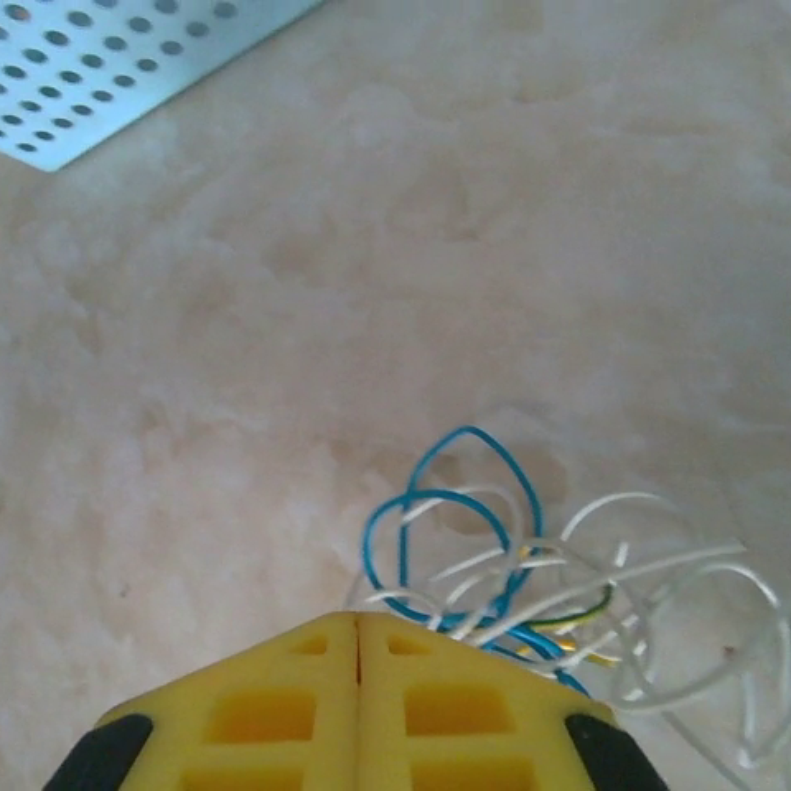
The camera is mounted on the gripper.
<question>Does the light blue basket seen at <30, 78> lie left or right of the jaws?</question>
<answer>left</answer>
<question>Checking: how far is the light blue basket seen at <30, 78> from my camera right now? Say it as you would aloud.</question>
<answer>twenty-seven centimetres</answer>
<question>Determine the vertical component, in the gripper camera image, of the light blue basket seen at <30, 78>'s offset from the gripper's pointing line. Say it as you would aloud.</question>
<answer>eight centimetres up</answer>
